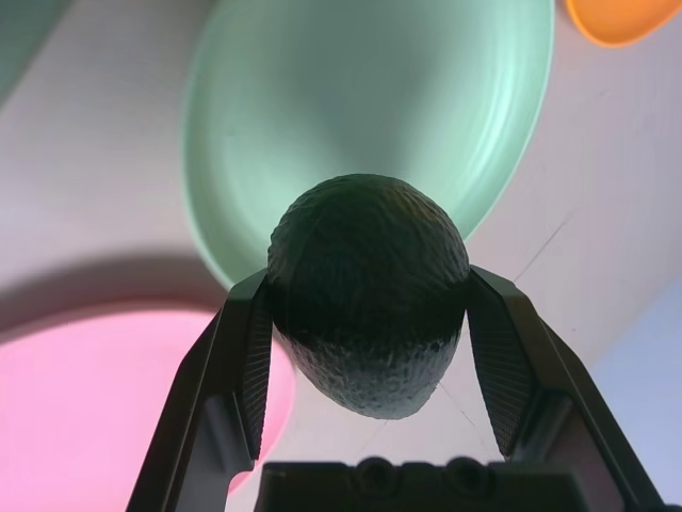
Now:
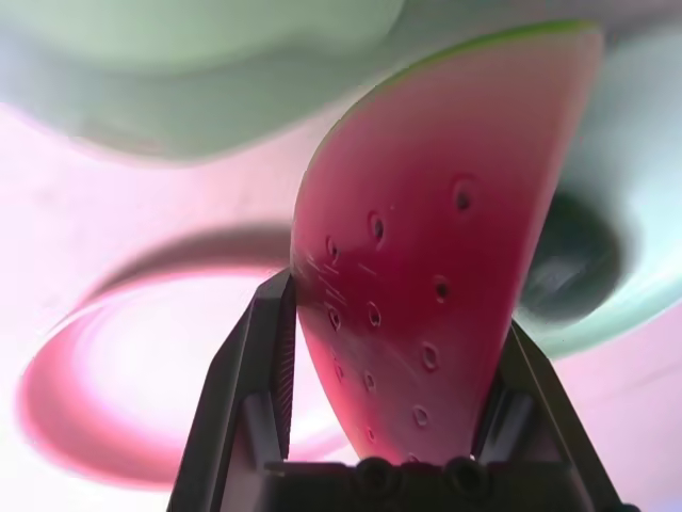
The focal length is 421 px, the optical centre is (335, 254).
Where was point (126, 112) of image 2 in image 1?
out of view
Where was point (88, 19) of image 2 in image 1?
out of view
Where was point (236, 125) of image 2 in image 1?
out of view
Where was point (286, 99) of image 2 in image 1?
out of view
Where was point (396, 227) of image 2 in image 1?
moved
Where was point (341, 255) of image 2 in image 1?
moved
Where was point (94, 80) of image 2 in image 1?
out of view
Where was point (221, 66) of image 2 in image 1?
out of view
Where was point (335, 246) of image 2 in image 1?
moved
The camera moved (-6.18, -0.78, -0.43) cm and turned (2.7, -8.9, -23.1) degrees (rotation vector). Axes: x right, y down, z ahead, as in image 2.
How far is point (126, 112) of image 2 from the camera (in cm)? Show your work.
Same point in image 1: out of view, so can't triangulate
Depth ≈ 14.0 cm
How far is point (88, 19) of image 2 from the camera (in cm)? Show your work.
Same point in image 1: out of view, so can't triangulate
Depth ≈ 12.1 cm
